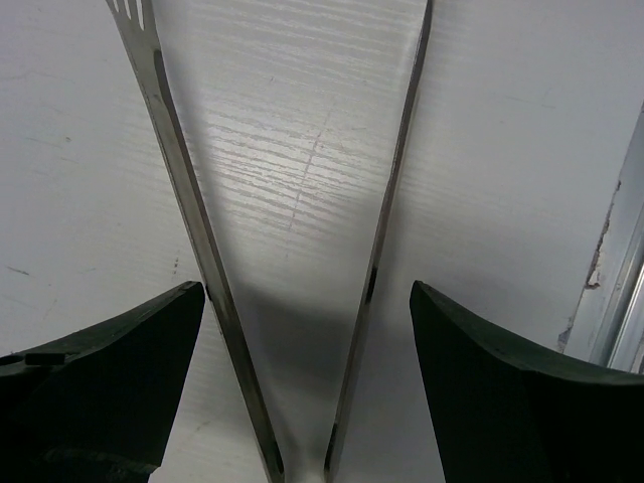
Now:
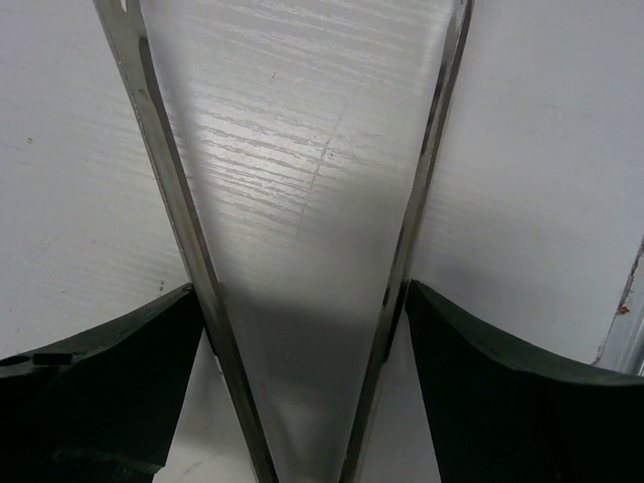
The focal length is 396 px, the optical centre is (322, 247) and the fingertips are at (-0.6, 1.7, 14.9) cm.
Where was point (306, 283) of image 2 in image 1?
[301, 260]
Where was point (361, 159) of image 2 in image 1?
[348, 150]
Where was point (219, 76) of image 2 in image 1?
[225, 82]
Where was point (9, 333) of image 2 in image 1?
[48, 305]
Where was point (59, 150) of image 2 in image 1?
[91, 147]
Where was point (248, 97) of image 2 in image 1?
[249, 98]
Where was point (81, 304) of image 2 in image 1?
[108, 279]
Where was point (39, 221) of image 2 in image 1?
[74, 208]
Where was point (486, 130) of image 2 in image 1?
[458, 123]
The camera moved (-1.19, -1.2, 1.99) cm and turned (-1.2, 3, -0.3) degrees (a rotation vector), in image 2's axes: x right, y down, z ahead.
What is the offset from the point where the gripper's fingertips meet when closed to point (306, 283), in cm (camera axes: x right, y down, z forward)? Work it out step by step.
In image 1: (301, 260)
Lens distortion: small
With the camera's turn undone = (301, 260) rotated by (1.2, -3, 0.3) degrees = (280, 252)
Shift in y = 252 − 283 = -31 px
Pixels from centre = 252 − 247 = 5 px
Depth = (focal length × move down − pixels from centre × move ahead) ÷ shift = (396 × (-1.2) − 5 × 1.99) ÷ (-31) = (-475.2 − 9.95) ÷ (-31) = -485.15 ÷ (-31) = 15.6 cm
Right of the camera = (x − centre x) × depth ÷ focal length = (306 − 322) × 15.6 ÷ 396 = -0.6 cm
Down from the camera = (y − centre y) × depth ÷ focal length = (283 − 247) × 15.6 ÷ 396 = 1.4 cm
From the fingertips = (right, down, depth) − fingertips = (-0.6, 1.4, 15.6) − (-0.6, 1.7, 14.9) = (0.0, -0.3, 0.7) cm
Between the fingers? maybe
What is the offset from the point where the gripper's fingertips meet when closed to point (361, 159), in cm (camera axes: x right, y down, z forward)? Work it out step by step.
In image 1: (348, 150)
Lens distortion: small
With the camera's turn undone = (348, 150) rotated by (1.2, -3, 0.3) degrees = (328, 141)
Shift in x = 328 − 361 = -33 px
Pixels from centre = 328 − 322 = 6 px
Depth = (focal length × move right − pixels from centre × move ahead) ÷ shift = (396 × (-1.19) − 6 × 1.99) ÷ (-33) = (-471.24 − 11.94) ÷ (-33) = -483.18 ÷ (-33) = 14.6 cm
Right of the camera = (x − centre x) × depth ÷ focal length = (361 − 322) × 14.6 ÷ 396 = 1.4 cm
Down from the camera = (y − centre y) × depth ÷ focal length = (159 − 247) × 14.6 ÷ 396 = -3.2 cm
From the fingertips = (right, down, depth) − fingertips = (1.4, -3.2, 14.6) − (-0.6, 1.7, 14.9) = (2.0, -4.9, -0.3) cm
Between the fingers? no
